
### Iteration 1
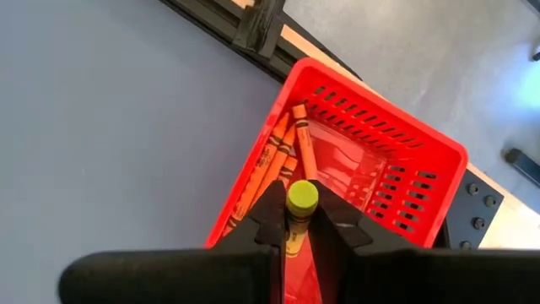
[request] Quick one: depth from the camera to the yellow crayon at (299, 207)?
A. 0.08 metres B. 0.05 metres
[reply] A
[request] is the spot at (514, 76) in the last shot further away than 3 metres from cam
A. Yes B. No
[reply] B
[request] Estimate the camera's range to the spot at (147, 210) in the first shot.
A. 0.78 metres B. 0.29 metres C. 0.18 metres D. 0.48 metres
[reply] C

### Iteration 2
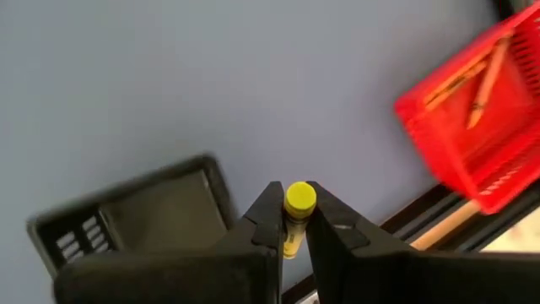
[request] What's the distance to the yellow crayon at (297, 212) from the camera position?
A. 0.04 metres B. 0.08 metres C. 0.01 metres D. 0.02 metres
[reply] B
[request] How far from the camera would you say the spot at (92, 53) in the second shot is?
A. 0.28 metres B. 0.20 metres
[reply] B

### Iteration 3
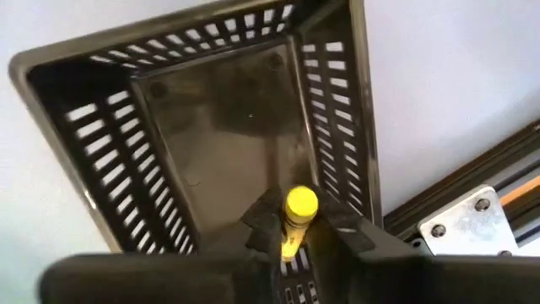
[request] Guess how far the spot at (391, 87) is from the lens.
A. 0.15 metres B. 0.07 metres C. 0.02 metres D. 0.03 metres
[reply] A
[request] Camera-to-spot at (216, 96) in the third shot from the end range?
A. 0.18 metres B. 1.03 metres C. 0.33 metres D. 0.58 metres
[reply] A
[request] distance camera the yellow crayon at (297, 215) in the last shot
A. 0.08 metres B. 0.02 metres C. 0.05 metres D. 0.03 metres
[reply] A
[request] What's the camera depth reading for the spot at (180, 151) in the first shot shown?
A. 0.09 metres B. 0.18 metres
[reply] B
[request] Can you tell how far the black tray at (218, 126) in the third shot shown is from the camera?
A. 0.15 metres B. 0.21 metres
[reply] A
